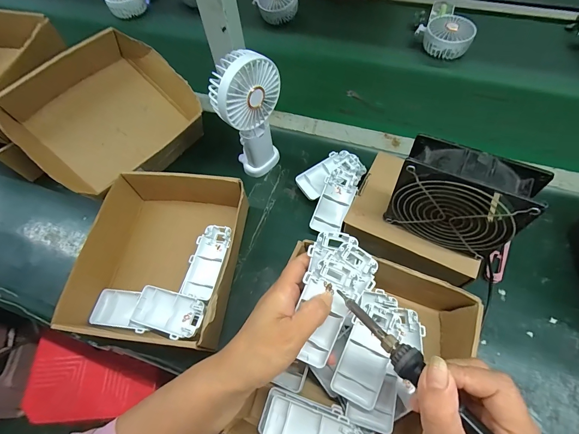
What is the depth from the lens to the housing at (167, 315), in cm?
36.9
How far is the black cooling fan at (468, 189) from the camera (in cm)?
32.3
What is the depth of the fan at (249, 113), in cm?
42.0
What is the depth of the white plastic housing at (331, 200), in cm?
43.6
